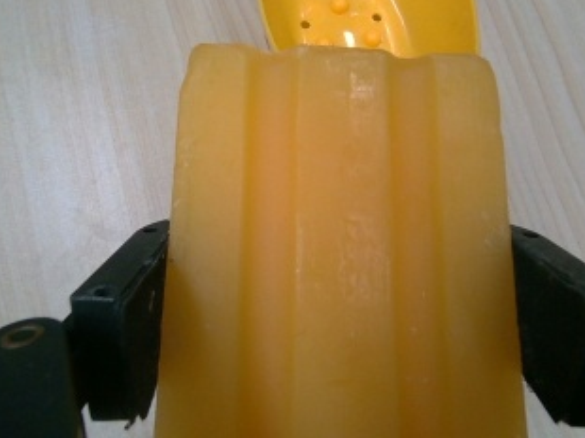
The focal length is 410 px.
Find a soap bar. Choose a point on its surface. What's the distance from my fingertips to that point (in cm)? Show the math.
Where the fingertips would meet: at (324, 235), depth ≈ 11.2 cm
Soap bar: at (340, 325), depth ≈ 7.3 cm
Ahead = object depth − fingertip depth = 7.3 − 11.2 = -3.9 cm
Right of the fingertips ≈ 0.0 cm
Down from the fingertips ≈ 1.4 cm
Distance = √(ahead² + right² + down²) = √((-3.9)² + 0.0² + 1.4²) = 4.1 cm
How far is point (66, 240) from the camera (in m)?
0.179
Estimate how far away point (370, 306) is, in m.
0.074
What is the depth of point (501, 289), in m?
0.076
